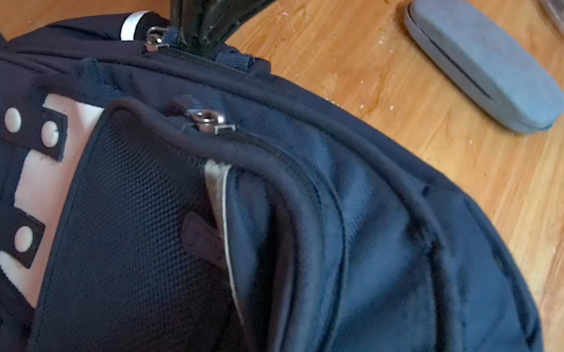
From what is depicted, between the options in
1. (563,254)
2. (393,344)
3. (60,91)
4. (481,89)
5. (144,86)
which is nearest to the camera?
(393,344)

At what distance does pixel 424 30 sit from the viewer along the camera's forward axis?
35.1cm

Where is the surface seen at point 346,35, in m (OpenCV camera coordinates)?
(0.064, -0.132, 0.372)

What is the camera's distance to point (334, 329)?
95 millimetres

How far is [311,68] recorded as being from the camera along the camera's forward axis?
14.02 inches

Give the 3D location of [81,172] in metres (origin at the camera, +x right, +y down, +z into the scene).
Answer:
(-0.092, -0.001, 0.163)

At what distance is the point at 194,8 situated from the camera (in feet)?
0.585

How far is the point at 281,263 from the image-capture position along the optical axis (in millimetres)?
94

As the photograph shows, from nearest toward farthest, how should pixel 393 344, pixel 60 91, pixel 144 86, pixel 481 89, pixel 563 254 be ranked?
pixel 393 344, pixel 144 86, pixel 60 91, pixel 563 254, pixel 481 89

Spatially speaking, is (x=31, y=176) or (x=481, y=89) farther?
(x=481, y=89)

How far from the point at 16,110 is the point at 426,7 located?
0.346m

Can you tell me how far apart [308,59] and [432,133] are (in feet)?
0.437

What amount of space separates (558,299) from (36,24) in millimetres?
528

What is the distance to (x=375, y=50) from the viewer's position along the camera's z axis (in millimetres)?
366

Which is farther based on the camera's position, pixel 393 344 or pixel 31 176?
pixel 31 176

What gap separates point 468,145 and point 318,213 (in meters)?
0.280

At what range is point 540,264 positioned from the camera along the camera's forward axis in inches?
11.63

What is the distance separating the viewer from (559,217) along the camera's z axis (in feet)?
1.016

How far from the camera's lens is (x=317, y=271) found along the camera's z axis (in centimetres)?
9.1

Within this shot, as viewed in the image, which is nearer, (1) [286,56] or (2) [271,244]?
(2) [271,244]

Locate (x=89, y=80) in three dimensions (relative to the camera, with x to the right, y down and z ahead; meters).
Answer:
(-0.113, -0.052, 0.209)

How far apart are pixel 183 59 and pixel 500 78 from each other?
0.886 feet

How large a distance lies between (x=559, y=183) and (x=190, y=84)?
32.0 cm
